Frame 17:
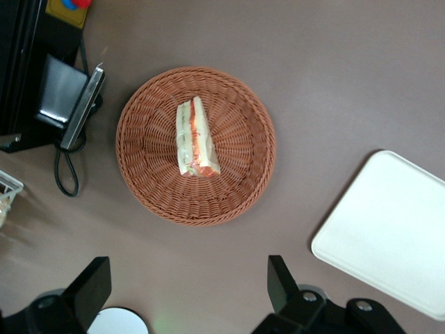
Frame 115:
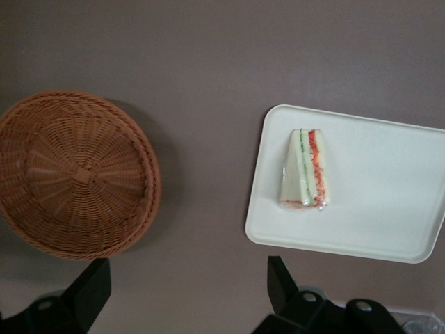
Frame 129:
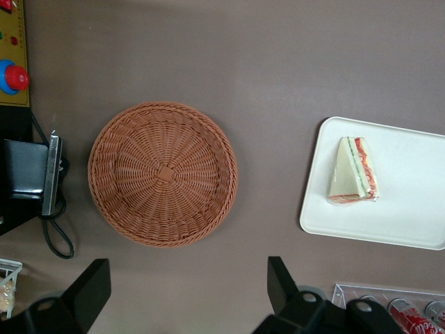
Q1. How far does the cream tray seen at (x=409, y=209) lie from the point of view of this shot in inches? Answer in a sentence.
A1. In this image, the depth of the cream tray seen at (x=409, y=209) is roughly 25 in.

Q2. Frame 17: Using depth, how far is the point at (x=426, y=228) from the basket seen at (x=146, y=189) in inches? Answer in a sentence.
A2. Going straight from the point at (x=426, y=228) to the basket seen at (x=146, y=189) covers 23 in.

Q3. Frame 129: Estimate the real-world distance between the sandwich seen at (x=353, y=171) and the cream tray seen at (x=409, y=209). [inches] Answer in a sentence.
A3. Taking depth into account, the sandwich seen at (x=353, y=171) and the cream tray seen at (x=409, y=209) are 9 in apart.

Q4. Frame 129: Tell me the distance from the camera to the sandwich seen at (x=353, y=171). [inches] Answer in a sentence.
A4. Relative to the camera, the sandwich seen at (x=353, y=171) sits at a depth of 21 in.

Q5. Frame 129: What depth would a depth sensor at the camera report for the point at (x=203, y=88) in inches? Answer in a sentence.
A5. The distance between the lens and the point at (x=203, y=88) is 22 in.

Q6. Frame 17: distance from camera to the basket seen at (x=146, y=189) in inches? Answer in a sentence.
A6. The basket seen at (x=146, y=189) appears at a camera distance of 21 in.

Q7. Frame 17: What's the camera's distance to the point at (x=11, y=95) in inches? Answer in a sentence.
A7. From the lens, the point at (x=11, y=95) is about 16 in away.

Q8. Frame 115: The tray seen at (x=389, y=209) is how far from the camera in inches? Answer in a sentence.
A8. The distance between the camera and the tray seen at (x=389, y=209) comes out to 20 in.

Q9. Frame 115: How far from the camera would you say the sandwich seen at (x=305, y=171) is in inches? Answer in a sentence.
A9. From where the picture was taken, the sandwich seen at (x=305, y=171) is about 17 in away.

